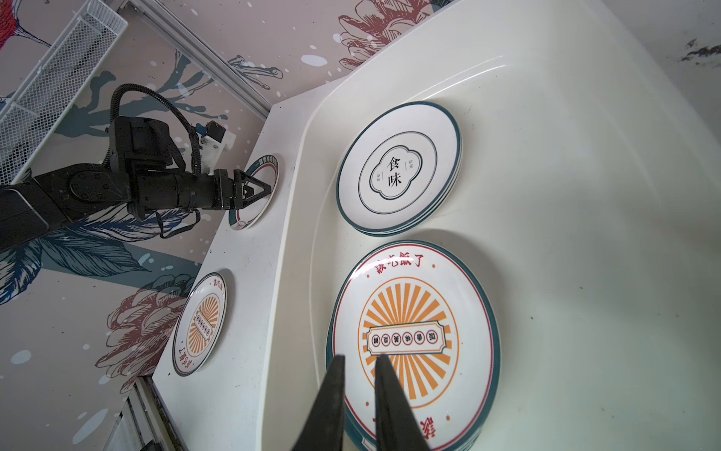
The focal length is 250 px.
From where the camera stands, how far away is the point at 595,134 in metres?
0.23

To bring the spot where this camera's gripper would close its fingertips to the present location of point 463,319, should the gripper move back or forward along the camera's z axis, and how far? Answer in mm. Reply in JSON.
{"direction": "forward", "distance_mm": 128}

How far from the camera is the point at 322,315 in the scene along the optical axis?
308 millimetres

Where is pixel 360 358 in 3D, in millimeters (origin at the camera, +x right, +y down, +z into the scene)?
(1, 138, 273)

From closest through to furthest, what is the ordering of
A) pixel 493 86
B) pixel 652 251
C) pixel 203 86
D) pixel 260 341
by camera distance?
pixel 652 251, pixel 493 86, pixel 260 341, pixel 203 86

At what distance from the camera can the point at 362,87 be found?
1.211 ft

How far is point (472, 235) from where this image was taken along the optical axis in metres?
0.26

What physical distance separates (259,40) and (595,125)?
63.2 cm

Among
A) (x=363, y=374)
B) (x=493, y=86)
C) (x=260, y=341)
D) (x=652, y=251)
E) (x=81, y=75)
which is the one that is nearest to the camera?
(x=652, y=251)

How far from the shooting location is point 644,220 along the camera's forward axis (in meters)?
0.19

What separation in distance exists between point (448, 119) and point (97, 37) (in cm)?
67.0

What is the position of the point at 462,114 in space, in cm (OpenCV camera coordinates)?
(13.3, -13.1, 32.9)

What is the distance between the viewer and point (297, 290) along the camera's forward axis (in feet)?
0.96

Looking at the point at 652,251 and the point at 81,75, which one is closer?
the point at 652,251

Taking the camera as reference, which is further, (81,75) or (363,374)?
(81,75)

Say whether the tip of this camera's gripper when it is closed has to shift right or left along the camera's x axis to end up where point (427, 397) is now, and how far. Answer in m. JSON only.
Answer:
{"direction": "right", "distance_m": 0.060}

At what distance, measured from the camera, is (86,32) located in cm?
47.6

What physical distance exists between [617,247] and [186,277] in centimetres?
81.5

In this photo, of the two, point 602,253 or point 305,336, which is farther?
point 305,336

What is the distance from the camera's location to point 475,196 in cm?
27.8

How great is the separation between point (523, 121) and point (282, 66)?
56.0cm

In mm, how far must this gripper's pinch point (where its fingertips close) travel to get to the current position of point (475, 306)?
157

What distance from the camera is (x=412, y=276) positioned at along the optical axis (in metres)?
0.27

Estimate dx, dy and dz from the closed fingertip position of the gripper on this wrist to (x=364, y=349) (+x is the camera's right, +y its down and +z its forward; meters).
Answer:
(0.006, 0.080, 0.180)

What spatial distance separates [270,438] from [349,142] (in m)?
0.36

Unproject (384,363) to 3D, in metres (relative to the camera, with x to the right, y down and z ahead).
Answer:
(0.009, 0.046, 0.087)

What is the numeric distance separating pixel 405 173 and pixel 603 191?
7.40 inches
